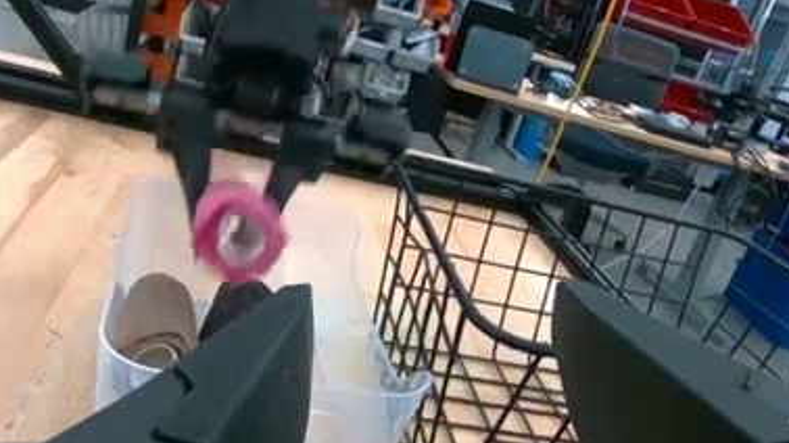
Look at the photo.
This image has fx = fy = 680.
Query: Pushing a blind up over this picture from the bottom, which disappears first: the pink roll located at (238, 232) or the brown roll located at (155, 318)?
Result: the brown roll
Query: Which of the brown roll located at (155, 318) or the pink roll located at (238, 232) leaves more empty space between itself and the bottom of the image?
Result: the pink roll
